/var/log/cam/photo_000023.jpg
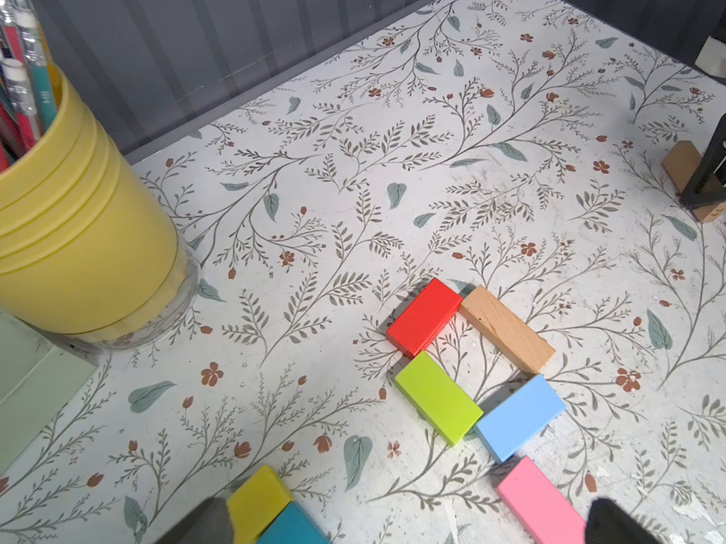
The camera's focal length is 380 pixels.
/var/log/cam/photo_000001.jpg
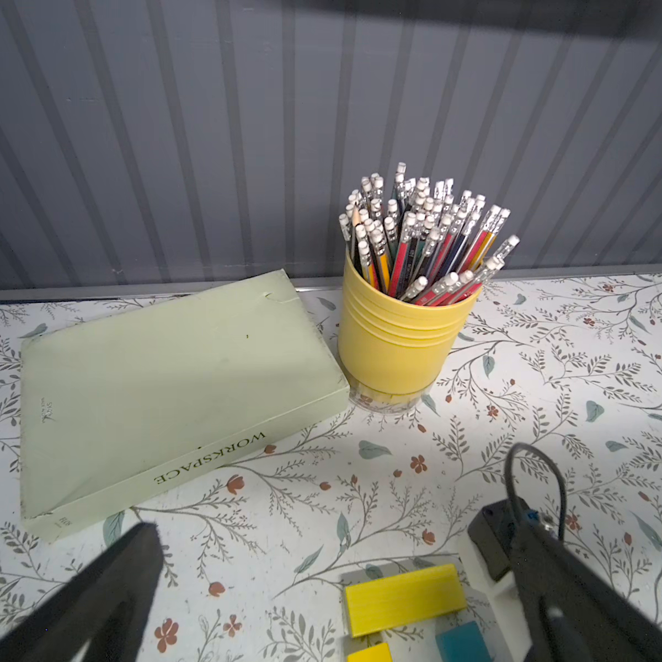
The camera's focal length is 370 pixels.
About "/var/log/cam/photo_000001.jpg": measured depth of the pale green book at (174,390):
13.4 inches
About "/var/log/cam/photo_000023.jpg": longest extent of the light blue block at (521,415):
2.4 inches
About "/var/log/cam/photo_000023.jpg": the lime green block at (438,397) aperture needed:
1.2 inches
